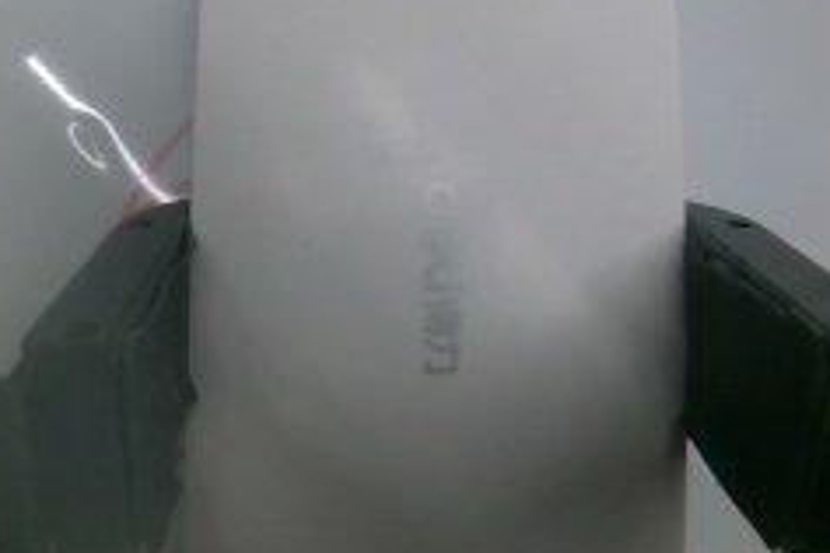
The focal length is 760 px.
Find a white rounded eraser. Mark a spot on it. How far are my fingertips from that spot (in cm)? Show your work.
Where the fingertips would meet: pixel (419, 264), depth ≈ 11.2 cm
White rounded eraser: pixel (436, 463), depth ≈ 8.8 cm
Ahead = object depth - fingertip depth = 8.8 - 11.2 = -2.4 cm
Right of the fingertips ≈ 0.0 cm
Down from the fingertips ≈ 2.1 cm
Total distance = √(ahead² + right² + down²) = √((-2.4)² + 0.0² + 2.1²) = 3.2 cm
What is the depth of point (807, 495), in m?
0.071
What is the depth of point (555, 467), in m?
0.088
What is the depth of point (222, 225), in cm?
9.1
